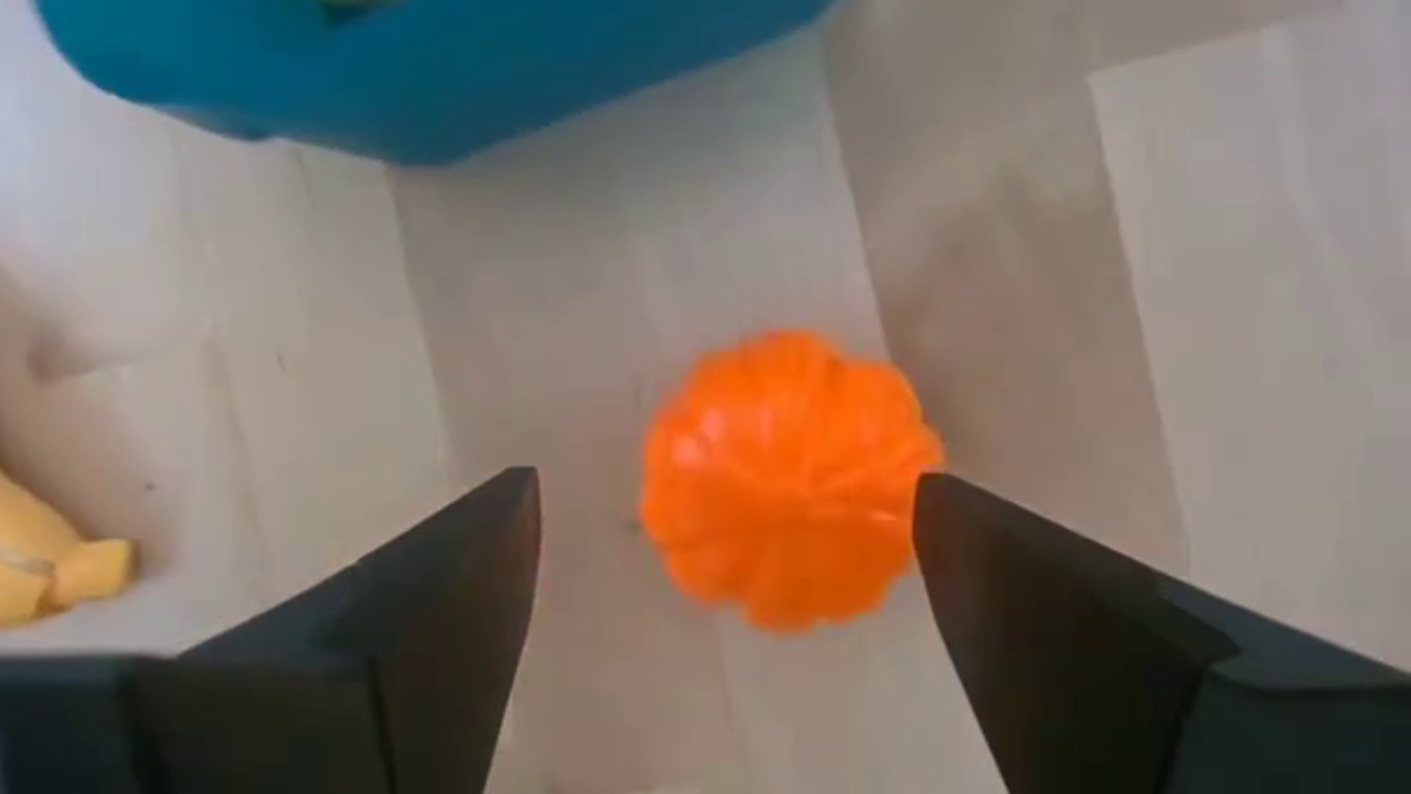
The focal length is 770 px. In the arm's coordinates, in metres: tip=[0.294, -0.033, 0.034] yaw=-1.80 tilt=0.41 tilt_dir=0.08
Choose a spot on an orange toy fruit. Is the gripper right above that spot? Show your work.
Orange toy fruit: at (787, 474)
Where the gripper would land: (734, 514)
Gap right in the image ≈ 0.009 m
Gap up in the image ≈ 0.007 m
Image right, in the arm's axes = (cos(yaw), sin(yaw)) = (cos(-1.80), sin(-1.80)) = (-0.227, -0.974)
Image up, in the arm's axes = (-sin(yaw), cos(yaw)) = (0.974, -0.227)
Move = gap right × image right + gap up × image up = 0.009 × (-0.227, -0.974) + 0.007 × (0.974, -0.227) = (0.005, -0.010) m
New position = tip + move = (0.294, -0.033) + (0.005, -0.010) = (0.299, -0.043) m
Distance to move = √(0.005² + (-0.010)²) = 0.011 m
Lined up (within 0.02 m)? 0.011 < 0.02, so yes
